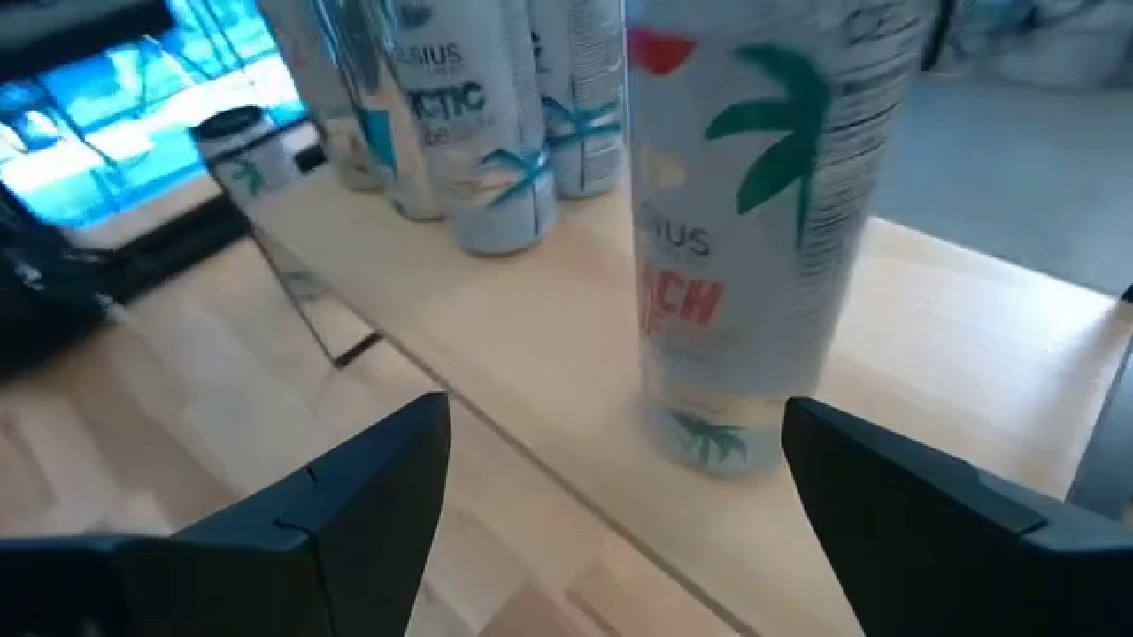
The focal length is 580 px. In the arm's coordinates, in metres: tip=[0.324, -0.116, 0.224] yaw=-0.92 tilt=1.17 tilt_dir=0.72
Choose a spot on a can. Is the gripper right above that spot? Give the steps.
Can: at (753, 230)
Where the gripper would land: (659, 593)
Error right in the picture ~ 0.028 m
Error up in the picture ~ 0.034 m
Picture right, in the arm's axes = (cos(yaw), sin(yaw)) = (cos(-0.92), sin(-0.92)) = (0.606, -0.796)
Picture up, in the arm's axes = (-sin(yaw), cos(yaw)) = (0.796, 0.606)
Move = error right * picture right + error up * picture up = 0.028 * (0.606, -0.796) + 0.034 * (0.796, 0.606) = (0.044, -0.002) m
New position = tip + move = (0.324, -0.116) + (0.044, -0.002) = (0.368, -0.118) m
Distance to move = sqrt(0.044**2 + (-0.002)**2) = 0.044 m
Lined up (within 0.02 m)? 0.044 >= 0.02, so no
